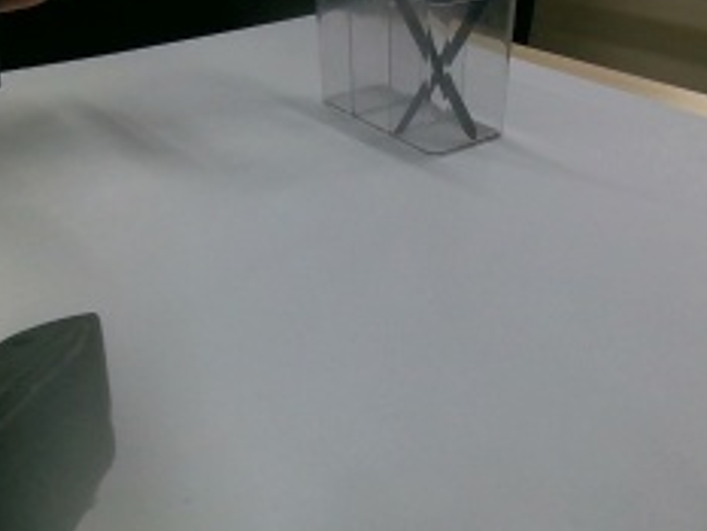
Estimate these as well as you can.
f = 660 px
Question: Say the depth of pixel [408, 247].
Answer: 0.309m

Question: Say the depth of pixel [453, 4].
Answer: 0.357m

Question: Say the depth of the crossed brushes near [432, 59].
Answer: 0.375m

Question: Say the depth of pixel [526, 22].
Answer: 1.439m

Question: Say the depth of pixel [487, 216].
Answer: 0.330m

